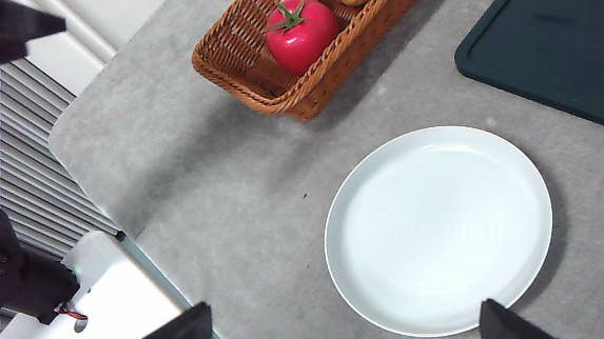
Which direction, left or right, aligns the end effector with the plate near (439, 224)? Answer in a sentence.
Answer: With respect to the fingers, the plate near (439, 224) is located on the right.
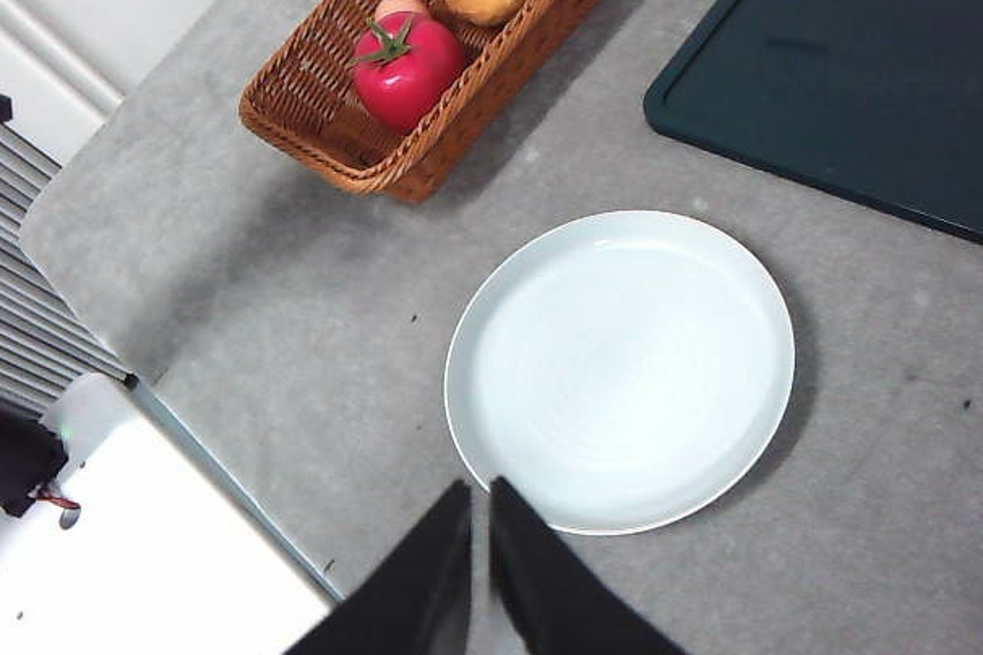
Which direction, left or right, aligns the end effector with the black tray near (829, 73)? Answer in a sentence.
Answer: With respect to the fingers, the black tray near (829, 73) is located on the right.
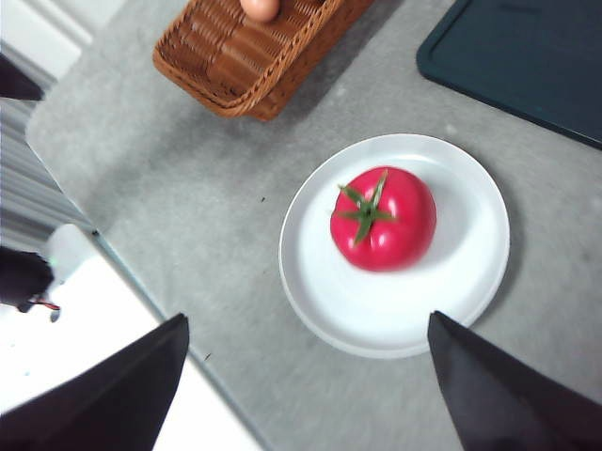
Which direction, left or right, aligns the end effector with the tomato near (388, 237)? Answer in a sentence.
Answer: With respect to the fingers, the tomato near (388, 237) is located on the right.
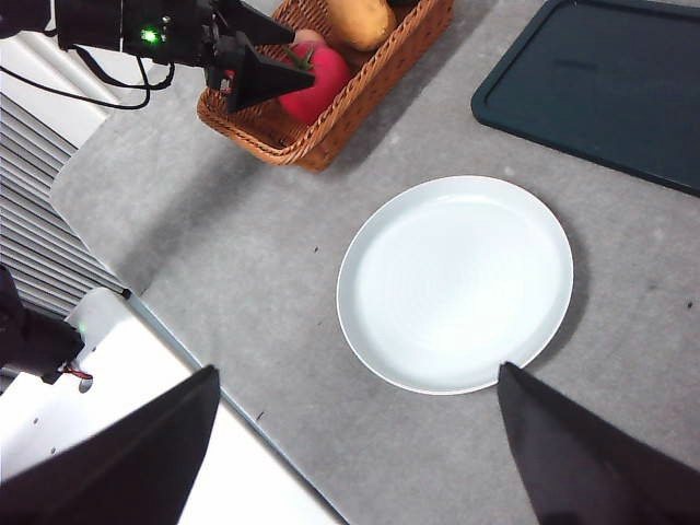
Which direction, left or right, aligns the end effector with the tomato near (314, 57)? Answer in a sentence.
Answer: With respect to the fingers, the tomato near (314, 57) is located on the left.
